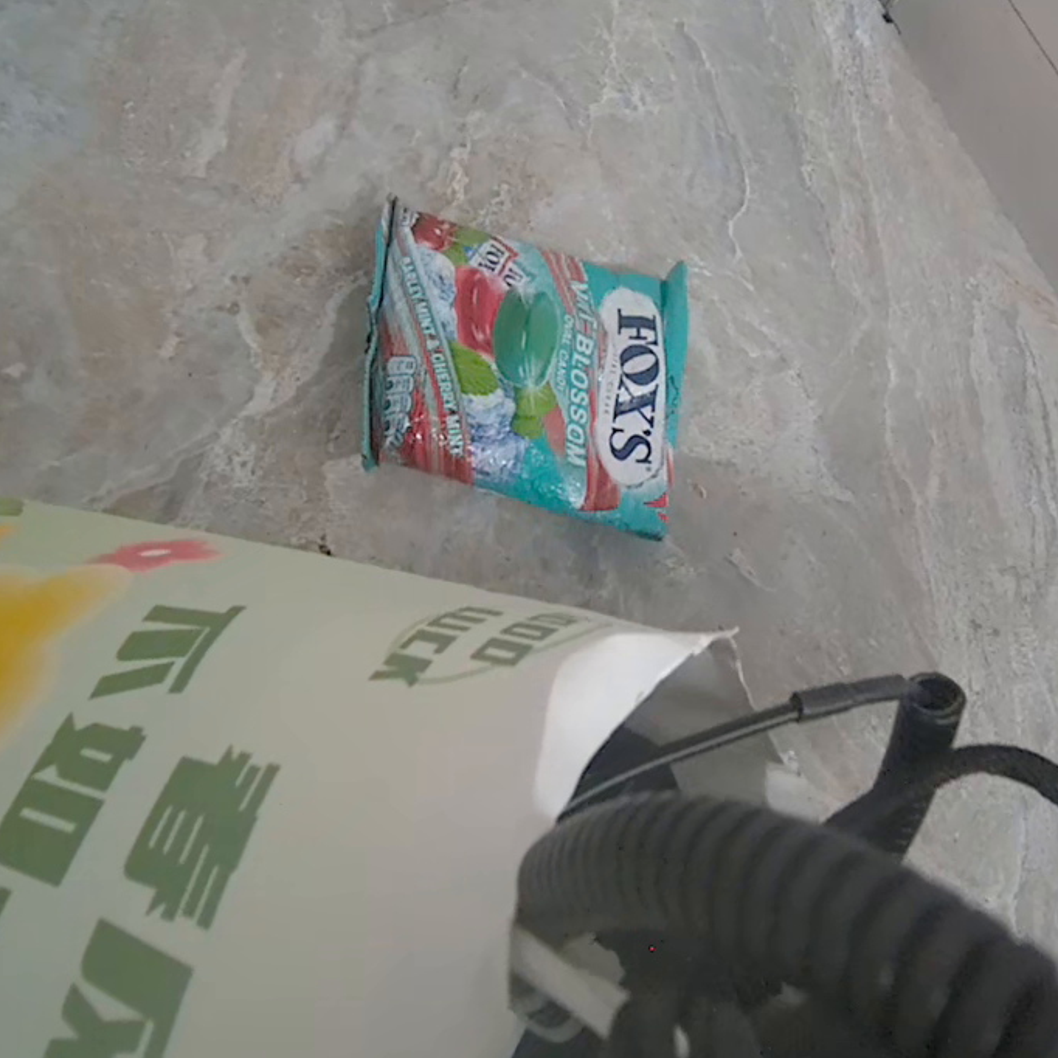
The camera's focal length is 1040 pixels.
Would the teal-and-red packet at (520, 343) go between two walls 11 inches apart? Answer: Yes
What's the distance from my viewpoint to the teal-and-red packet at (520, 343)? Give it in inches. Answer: In this image, the depth of the teal-and-red packet at (520, 343) is roughly 19.0 inches.
